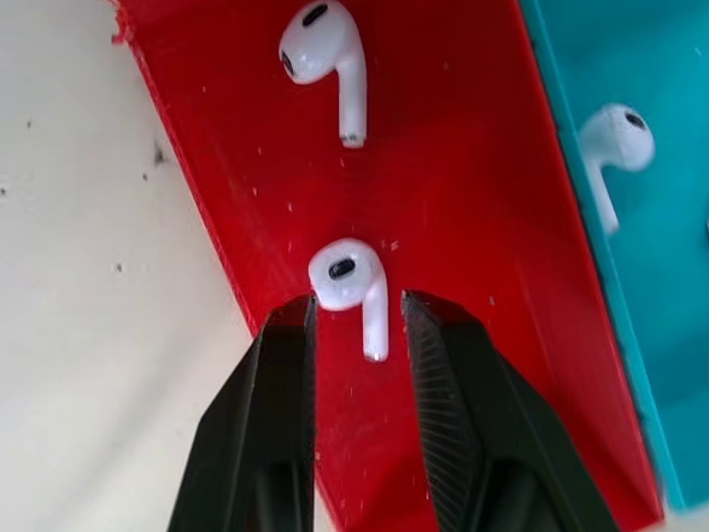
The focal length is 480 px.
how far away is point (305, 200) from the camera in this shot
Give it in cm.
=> 13.4cm
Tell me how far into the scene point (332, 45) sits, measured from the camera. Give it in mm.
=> 115mm
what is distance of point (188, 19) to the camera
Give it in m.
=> 0.117m
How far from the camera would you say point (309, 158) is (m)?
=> 0.131m
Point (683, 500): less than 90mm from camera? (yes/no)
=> no
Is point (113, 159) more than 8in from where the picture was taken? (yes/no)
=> no
